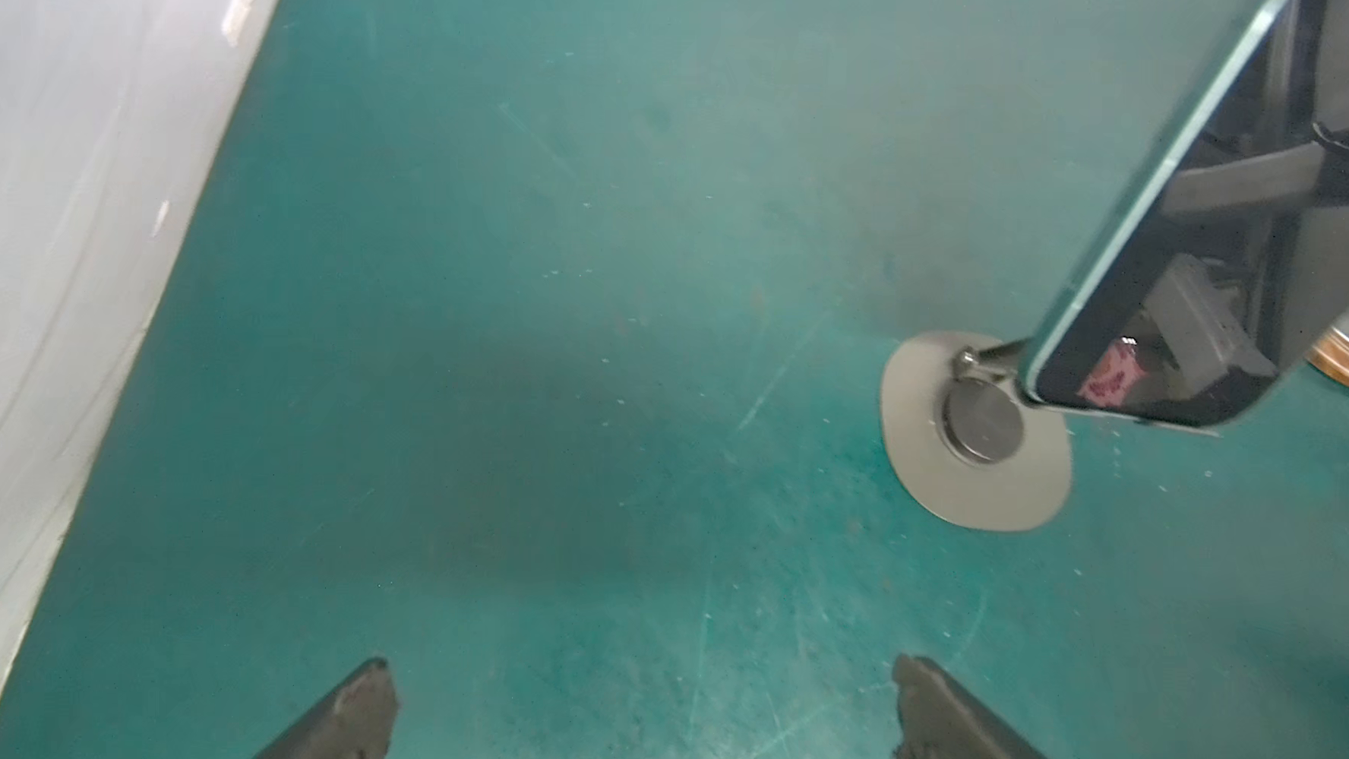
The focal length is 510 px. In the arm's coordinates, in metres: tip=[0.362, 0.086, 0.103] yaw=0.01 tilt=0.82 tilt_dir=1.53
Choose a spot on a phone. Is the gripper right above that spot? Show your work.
Phone: at (1224, 199)
Where the gripper would land: (622, 654)
Error right in the image ≈ 0.141 m
Error up in the image ≈ 0.101 m
Image right, in the arm's axes = (cos(yaw), sin(yaw)) = (cos(0.01), sin(0.01)) = (1.000, 0.010)
Image up, in the arm's axes = (-sin(yaw), cos(yaw)) = (-0.010, 1.000)
Move = error right × image right + error up × image up = 0.141 × (1.000, 0.010) + 0.101 × (-0.010, 1.000) = (0.140, 0.102) m
Goal = tip + move = (0.362, 0.086) + (0.140, 0.102) = (0.502, 0.188) m
Distance to move = √(0.140² + 0.102²) = 0.173 m
Lined up (within 0.02 m)? 0.173 ≥ 0.02, so no
